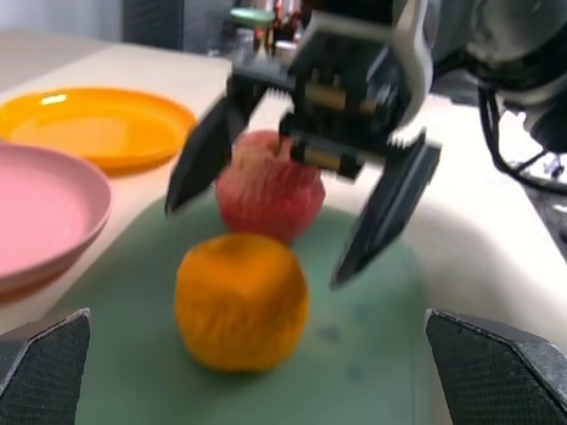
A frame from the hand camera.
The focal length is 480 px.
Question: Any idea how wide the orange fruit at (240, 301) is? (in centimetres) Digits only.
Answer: 6.4

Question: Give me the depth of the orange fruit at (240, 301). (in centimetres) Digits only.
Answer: 21.1

